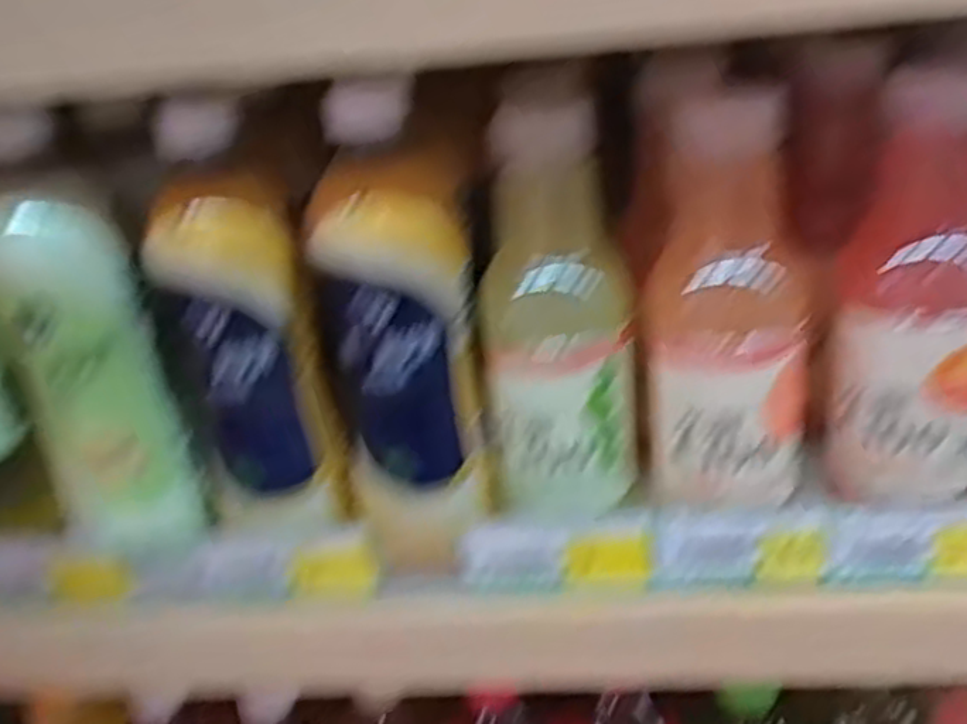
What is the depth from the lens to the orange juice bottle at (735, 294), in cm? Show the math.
Edges: (726, 88), (724, 504)
Real size parallel to the image plane ≈ 17.4 cm
Size in the image = √((726 - 724)² + (504 - 88)²) = 416 px
Focal length ≈ 930 px
Depth = focal length · real size / size in the image = 930 · 17.4 / 416 = 38.9 cm
